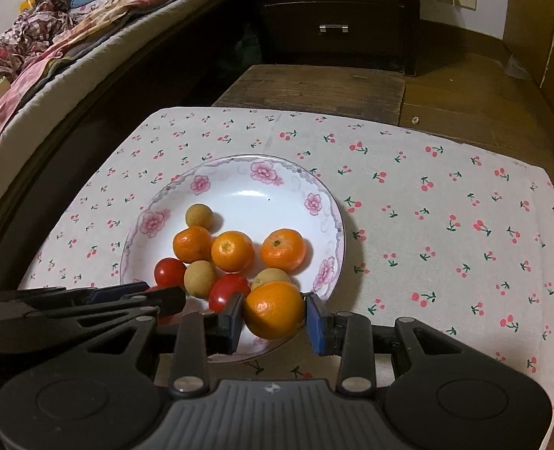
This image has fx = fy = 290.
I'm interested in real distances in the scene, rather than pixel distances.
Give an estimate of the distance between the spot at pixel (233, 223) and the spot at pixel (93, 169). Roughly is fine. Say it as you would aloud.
Thirteen inches
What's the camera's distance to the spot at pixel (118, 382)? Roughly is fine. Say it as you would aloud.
Two inches
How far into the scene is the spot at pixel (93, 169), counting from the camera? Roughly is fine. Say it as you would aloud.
Sixteen inches
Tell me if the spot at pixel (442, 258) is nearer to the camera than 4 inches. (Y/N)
N
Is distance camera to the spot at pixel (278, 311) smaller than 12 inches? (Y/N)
Y
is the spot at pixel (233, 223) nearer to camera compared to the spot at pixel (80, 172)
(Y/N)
Y
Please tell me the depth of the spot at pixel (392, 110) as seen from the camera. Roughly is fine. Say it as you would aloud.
Thirteen inches
